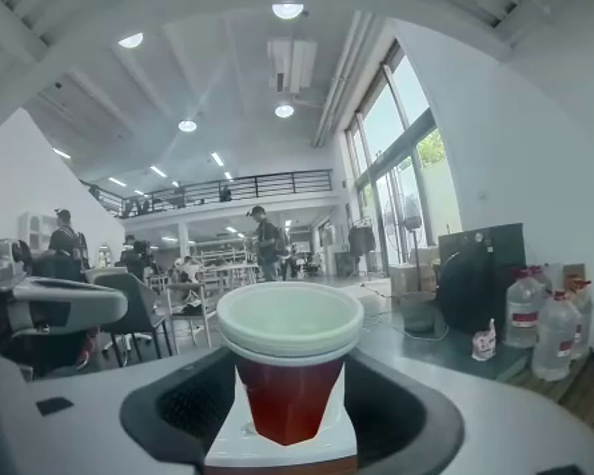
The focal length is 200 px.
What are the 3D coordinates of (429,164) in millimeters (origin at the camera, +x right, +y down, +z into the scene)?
(2100, -1182, 2815)

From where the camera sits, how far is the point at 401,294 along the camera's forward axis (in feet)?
8.442

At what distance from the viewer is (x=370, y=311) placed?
234.4 cm

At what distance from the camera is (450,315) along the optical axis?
1491mm

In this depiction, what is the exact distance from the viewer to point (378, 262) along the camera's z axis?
4776 millimetres

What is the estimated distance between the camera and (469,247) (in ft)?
4.158

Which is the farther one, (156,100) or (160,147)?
(160,147)

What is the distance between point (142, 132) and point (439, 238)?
26.256 ft

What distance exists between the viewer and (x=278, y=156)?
21.507 ft

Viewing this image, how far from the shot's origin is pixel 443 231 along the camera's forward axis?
2.718 m

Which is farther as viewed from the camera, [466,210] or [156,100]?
[156,100]

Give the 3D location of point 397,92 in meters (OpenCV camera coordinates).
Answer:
(1.822, -2.669, 3.062)

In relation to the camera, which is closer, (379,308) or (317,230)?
(379,308)

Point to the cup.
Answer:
(287,379)

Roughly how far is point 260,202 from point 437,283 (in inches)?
202.62

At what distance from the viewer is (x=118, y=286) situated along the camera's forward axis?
3.347 feet

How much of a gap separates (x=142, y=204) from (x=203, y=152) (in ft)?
9.550

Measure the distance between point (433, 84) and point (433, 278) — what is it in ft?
8.258
